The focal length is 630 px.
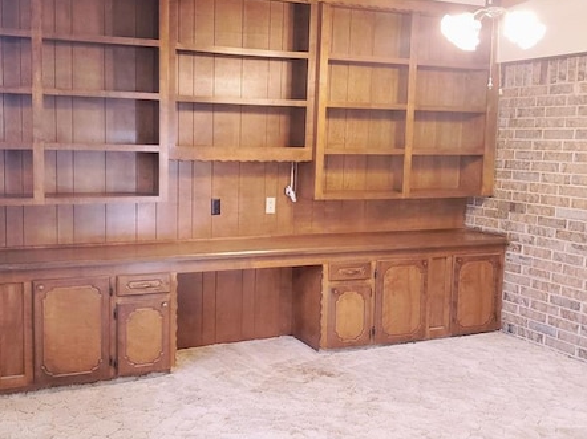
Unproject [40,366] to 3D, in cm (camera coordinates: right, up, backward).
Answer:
(-145, -84, -349)

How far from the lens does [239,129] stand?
4.37 metres

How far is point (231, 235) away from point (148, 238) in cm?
61

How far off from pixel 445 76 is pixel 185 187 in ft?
7.51

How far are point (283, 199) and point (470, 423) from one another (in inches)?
79.5

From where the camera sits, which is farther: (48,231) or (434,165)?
(434,165)

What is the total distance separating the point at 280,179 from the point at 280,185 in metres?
0.04

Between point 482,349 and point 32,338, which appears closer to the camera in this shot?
point 32,338

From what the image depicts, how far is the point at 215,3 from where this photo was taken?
4.19 m

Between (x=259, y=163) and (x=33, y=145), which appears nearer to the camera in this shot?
(x=33, y=145)

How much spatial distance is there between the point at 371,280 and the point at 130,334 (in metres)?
1.71

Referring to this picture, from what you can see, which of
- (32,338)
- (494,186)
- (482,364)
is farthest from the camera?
(494,186)

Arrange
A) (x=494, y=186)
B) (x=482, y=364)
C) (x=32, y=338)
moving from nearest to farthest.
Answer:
(x=32, y=338)
(x=482, y=364)
(x=494, y=186)

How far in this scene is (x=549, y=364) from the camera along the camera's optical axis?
435 cm

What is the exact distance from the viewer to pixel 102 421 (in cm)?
320

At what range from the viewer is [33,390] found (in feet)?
11.5

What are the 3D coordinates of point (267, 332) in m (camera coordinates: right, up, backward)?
(-0.20, -0.84, -4.68)

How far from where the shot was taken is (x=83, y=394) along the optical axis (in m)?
3.51

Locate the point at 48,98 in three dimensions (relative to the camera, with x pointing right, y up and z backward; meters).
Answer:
(-1.53, 0.75, -3.80)

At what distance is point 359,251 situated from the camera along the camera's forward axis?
14.3 ft

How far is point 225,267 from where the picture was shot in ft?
12.9

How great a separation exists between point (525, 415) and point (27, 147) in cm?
318

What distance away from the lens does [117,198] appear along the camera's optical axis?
3.79 meters
